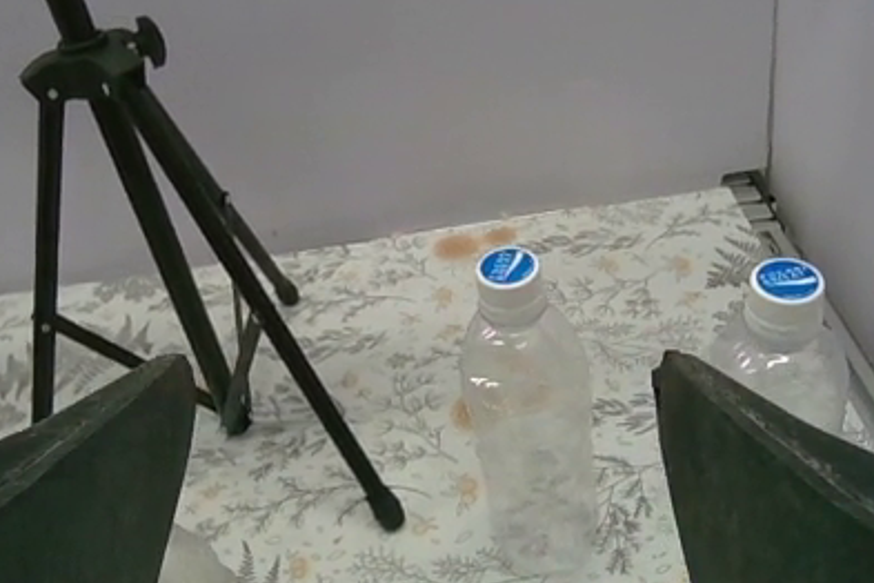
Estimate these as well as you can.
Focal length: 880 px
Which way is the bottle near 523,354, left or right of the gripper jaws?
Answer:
Right
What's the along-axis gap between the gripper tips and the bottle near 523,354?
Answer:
14.5 cm
